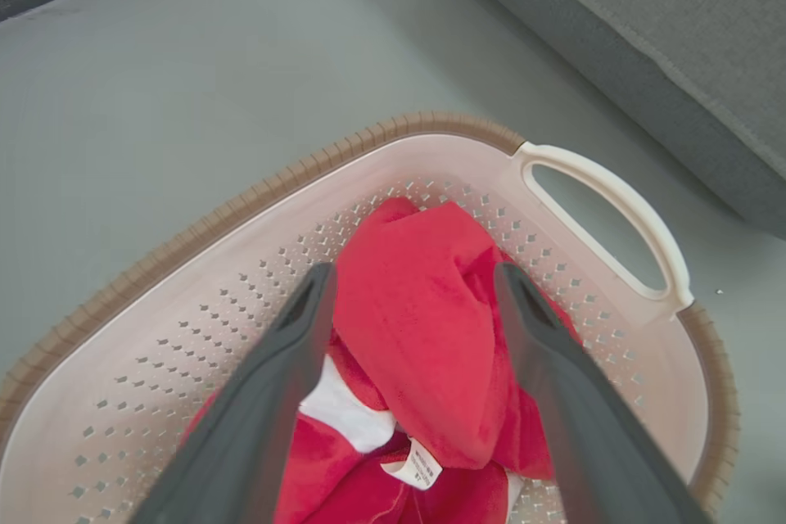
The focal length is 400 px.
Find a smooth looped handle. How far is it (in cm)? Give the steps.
Position in the image: (546, 156)
Edges: (533, 144), (692, 295)
Size in pixels = √((692 − 533)² + (295 − 144)²) = 219 px
True size ≈ 11.2 cm
Depth = focal length × true size ÷ size in pixels = 400 × 11.2 ÷ 219 = 20.5 cm
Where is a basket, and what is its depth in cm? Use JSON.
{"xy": [102, 394], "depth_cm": 18.7}
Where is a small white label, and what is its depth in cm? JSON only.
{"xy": [419, 469], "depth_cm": 21.5}
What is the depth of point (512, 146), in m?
0.220
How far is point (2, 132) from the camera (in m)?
0.361
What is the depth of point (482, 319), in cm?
20.6
